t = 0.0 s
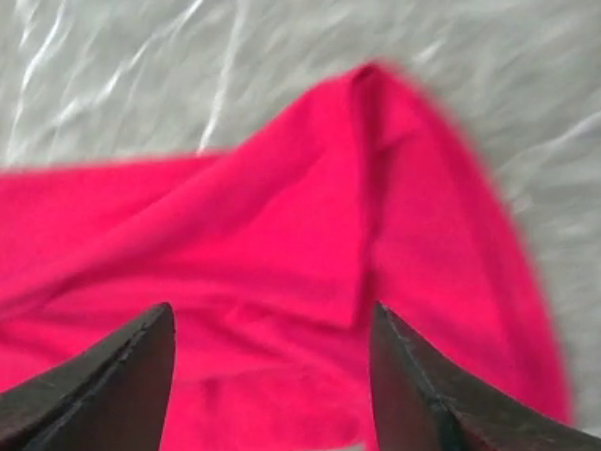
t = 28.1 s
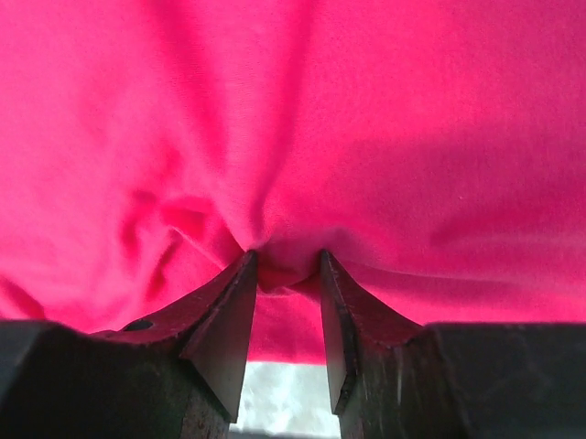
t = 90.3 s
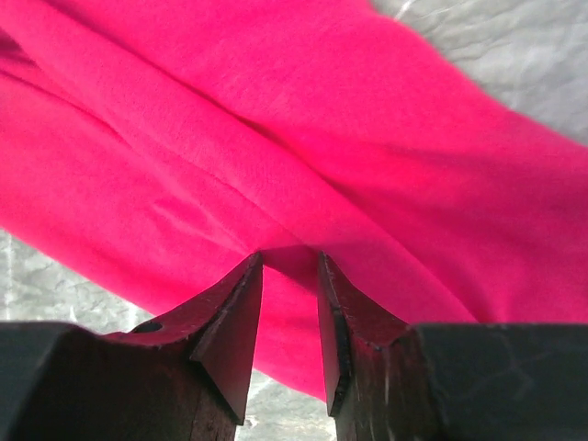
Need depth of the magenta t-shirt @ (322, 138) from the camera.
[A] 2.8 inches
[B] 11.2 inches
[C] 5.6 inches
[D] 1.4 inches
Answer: [C]
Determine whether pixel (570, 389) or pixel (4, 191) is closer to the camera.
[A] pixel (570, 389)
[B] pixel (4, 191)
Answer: [A]
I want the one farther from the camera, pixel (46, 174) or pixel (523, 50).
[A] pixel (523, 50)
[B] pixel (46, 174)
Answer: [B]
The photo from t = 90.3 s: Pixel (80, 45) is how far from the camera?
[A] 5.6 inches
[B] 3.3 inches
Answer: [A]
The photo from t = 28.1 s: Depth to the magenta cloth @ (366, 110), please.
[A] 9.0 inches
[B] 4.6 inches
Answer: [B]
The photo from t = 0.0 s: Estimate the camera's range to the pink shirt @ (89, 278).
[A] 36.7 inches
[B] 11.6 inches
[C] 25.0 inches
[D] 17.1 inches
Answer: [B]
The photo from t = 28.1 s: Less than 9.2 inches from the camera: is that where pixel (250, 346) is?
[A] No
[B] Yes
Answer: [B]
